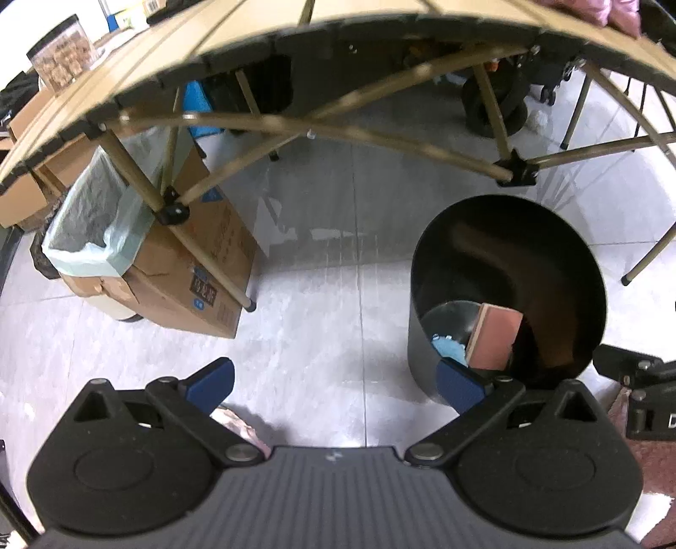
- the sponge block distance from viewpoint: 44.7 cm
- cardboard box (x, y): 203,287
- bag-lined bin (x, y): 88,228
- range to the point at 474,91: 61.6 cm
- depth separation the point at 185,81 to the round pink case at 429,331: not found
